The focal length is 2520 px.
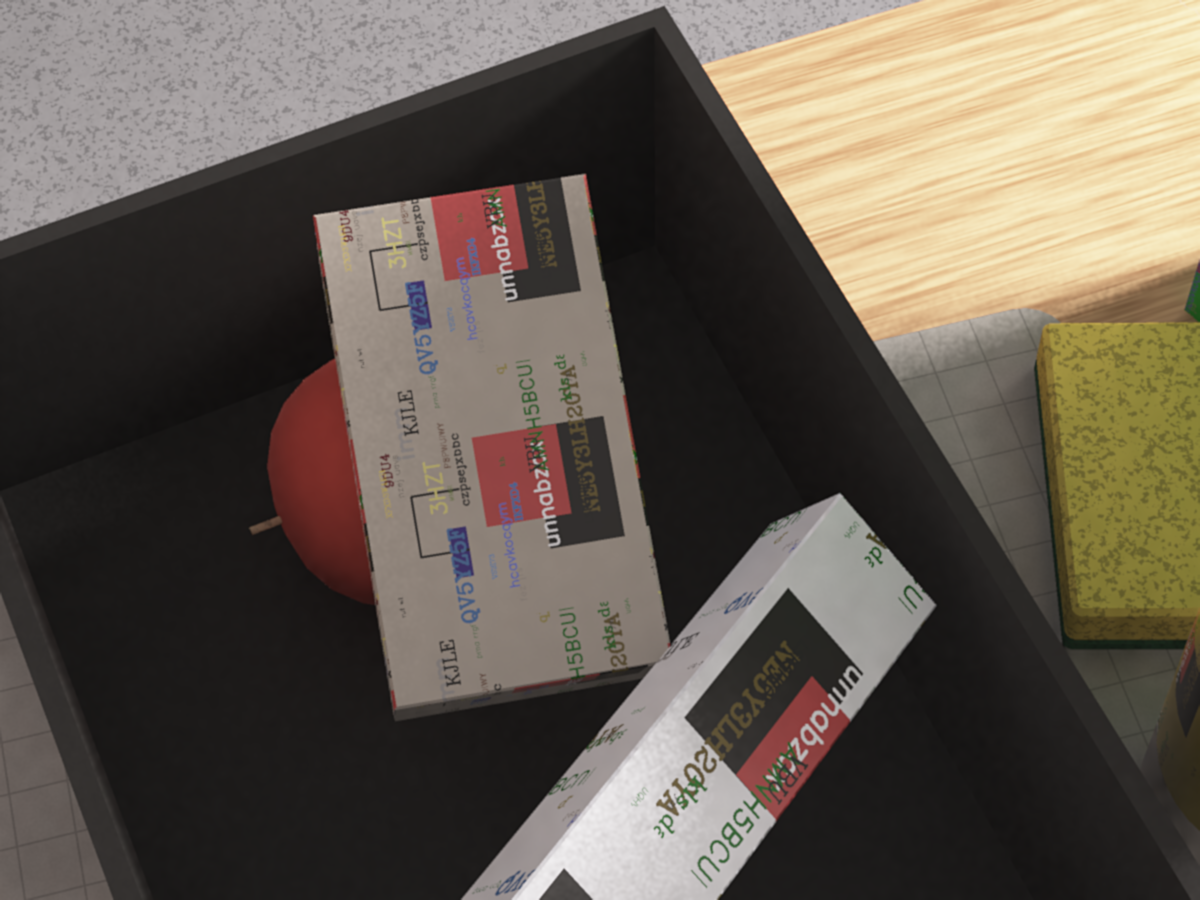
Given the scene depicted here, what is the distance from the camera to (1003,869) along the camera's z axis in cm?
78.0

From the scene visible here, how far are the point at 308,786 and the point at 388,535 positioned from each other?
0.134 metres

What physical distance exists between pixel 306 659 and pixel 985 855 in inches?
8.92

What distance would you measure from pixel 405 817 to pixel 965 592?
194 mm

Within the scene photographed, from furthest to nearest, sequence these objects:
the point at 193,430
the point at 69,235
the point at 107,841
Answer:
the point at 193,430 → the point at 69,235 → the point at 107,841

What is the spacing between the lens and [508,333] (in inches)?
27.97

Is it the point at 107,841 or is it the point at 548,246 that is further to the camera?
the point at 548,246

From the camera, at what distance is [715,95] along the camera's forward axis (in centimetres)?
79.6

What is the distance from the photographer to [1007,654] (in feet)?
2.341

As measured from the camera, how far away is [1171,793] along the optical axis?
75.1 cm

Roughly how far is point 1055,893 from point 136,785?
0.945 feet

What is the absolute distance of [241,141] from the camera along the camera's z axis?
1.903 m

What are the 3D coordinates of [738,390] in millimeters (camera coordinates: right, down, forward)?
(48, -21, 876)

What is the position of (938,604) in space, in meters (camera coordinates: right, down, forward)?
(0.101, 0.046, 0.755)

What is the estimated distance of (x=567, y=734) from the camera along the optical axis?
80.7 centimetres

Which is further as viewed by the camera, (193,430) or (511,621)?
(193,430)

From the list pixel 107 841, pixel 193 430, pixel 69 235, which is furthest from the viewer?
pixel 193 430

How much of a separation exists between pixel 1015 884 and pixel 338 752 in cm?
21.7

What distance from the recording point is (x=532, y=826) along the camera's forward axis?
2.140ft

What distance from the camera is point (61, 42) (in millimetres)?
1959

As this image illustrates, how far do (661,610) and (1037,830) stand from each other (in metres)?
0.138

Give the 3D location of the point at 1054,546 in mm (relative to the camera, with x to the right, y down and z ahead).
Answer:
(151, 32, 838)
